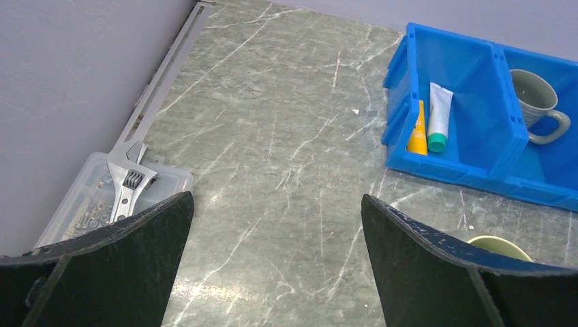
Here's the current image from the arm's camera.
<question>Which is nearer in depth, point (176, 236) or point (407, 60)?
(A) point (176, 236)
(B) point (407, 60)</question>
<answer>A</answer>
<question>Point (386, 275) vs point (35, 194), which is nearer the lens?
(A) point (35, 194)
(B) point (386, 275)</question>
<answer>B</answer>
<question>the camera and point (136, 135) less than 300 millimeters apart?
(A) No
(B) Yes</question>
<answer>A</answer>
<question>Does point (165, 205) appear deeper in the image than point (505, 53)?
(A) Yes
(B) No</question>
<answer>B</answer>
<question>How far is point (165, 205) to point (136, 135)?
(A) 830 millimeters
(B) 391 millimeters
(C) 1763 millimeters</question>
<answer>B</answer>
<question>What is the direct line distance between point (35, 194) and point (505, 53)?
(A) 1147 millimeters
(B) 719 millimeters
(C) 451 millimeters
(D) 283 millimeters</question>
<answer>B</answer>
